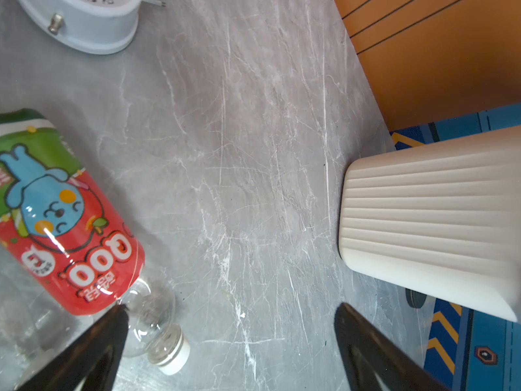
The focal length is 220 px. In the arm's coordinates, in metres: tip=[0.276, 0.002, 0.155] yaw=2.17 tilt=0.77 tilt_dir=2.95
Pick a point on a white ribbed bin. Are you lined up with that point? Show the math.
White ribbed bin: at (445, 216)
Spot straight below the gripper: (145, 254)
Gap right in the image ≈ 0.318 m
Gap up in the image ≈ 0.028 m
Image right, in the arm's axes = (cos(yaw), sin(yaw)) = (cos(2.17), sin(2.17)) = (-0.564, 0.826)
Image up, in the arm's axes = (-sin(yaw), cos(yaw)) = (-0.826, -0.564)
Move = gap right · image right + gap up · image up = 0.318 · (-0.564, 0.826) + 0.028 · (-0.826, -0.564) = (-0.202, 0.247) m
Goal = tip + move = (0.276, 0.002) + (-0.202, 0.247) = (0.074, 0.249) m
Length of the move = √((-0.202)² + 0.247²) = 0.319 m
Lined up (within 0.02 m)? 0.319 ≥ 0.02, so no
